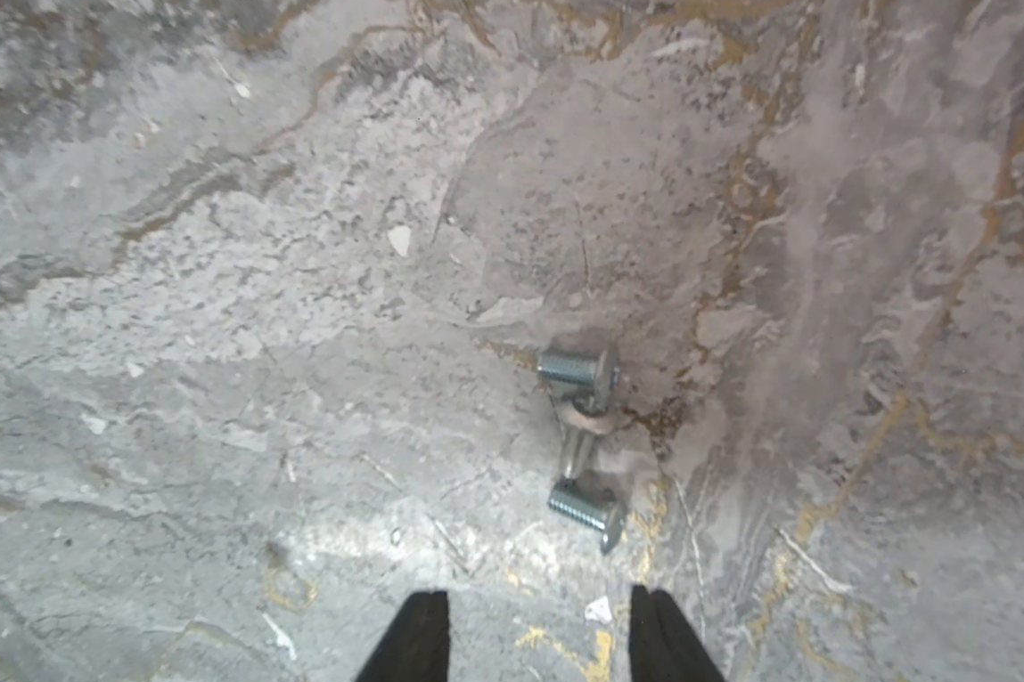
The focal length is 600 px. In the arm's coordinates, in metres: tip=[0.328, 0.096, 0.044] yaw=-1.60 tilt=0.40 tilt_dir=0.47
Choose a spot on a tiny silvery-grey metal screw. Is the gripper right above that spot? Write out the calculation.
Tiny silvery-grey metal screw: pixel (599, 508)
Going straight down, the gripper lands at: (580, 514)
Gap right in the image ≈ 0.004 m
Gap up in the image ≈ 0.001 m
Image right, in the arm's axes = (cos(yaw), sin(yaw)) = (cos(-1.60), sin(-1.60)) = (-0.029, -1.000)
Image up, in the arm's axes = (-sin(yaw), cos(yaw)) = (1.000, -0.029)
Move = gap right × image right + gap up × image up = 0.004 × (-0.029, -1.000) + 0.001 × (1.000, -0.029) = (0.001, -0.004) m
New position = tip + move = (0.328, 0.096) + (0.001, -0.004) = (0.329, 0.092) m
Distance to move = √(0.001² + (-0.004)²) = 0.004 m
Lined up (within 0.02 m)? 0.004 < 0.02, so yes
